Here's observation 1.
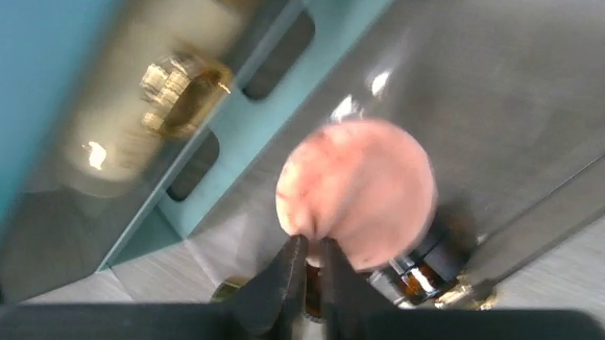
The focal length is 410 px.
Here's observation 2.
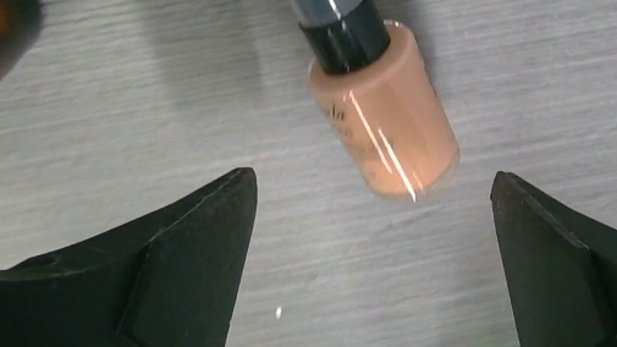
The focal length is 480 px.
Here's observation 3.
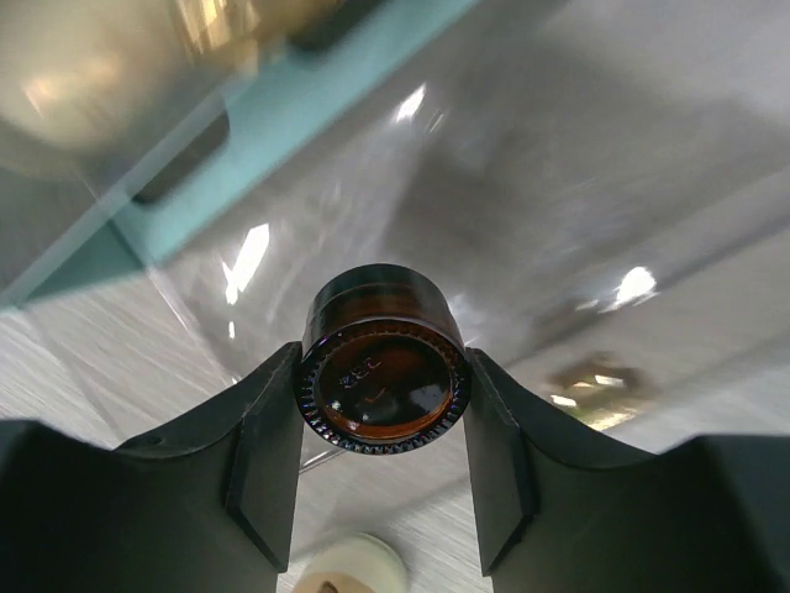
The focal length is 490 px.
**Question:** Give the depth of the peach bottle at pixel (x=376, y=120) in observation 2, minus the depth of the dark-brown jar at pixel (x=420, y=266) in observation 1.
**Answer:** -6.4 cm

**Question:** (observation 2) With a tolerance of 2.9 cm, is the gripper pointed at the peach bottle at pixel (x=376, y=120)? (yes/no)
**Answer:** Yes

